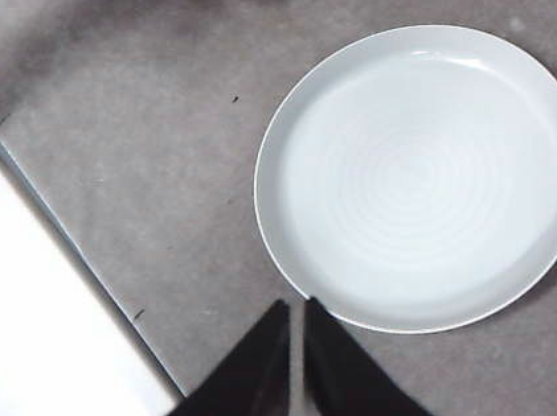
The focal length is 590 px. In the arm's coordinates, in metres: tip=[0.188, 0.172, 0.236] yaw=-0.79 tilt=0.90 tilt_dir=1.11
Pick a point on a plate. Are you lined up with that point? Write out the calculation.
Plate: at (420, 176)
Spot straight below the gripper: (451, 411)
Error right in the picture: about -0.003 m
Error up in the picture: about 0.127 m
Picture right, in the arm's axes = (cos(yaw), sin(yaw)) = (cos(-0.79), sin(-0.79)) = (0.704, -0.710)
Picture up, in the arm's axes = (-sin(yaw), cos(yaw)) = (0.710, 0.704)
Move = error right * picture right + error up * picture up = -0.003 * (0.704, -0.710) + 0.127 * (0.710, 0.704) = (0.088, 0.092) m
Goal = tip + move = (0.188, 0.172) + (0.088, 0.092) = (0.276, 0.264) m
Distance to move = sqrt(0.088^2 + 0.092^2) = 0.127 m
Lined up (within 0.02 m)? 0.127 >= 0.02, so no
